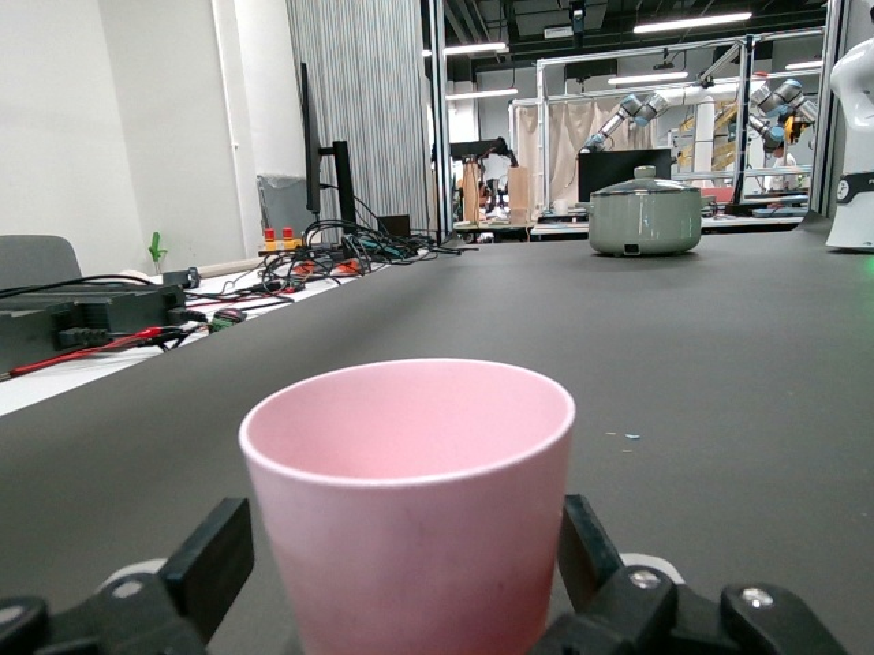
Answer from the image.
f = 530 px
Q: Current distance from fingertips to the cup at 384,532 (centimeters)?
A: approximately 7.9cm
